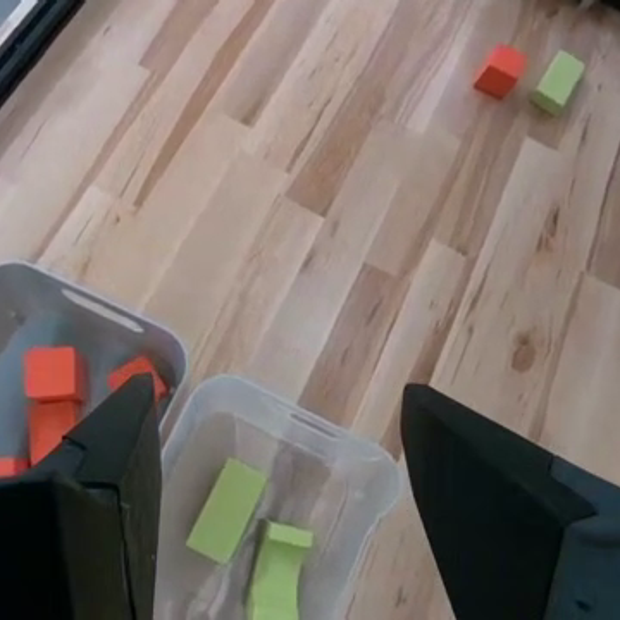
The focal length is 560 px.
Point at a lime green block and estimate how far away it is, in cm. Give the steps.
Location: (217, 534)
Endpoints: (206, 554), (250, 466)
Span in pixels = √((250 − 206)² + (554 − 466)²) = 98 px
True span ≈ 6.2 cm
Distance = focal length × true span / span in pixels = 560 × 6.2 / 98 = 35.4 cm
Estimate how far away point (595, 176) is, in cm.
52.3
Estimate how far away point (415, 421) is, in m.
0.098
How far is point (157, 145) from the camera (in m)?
0.463
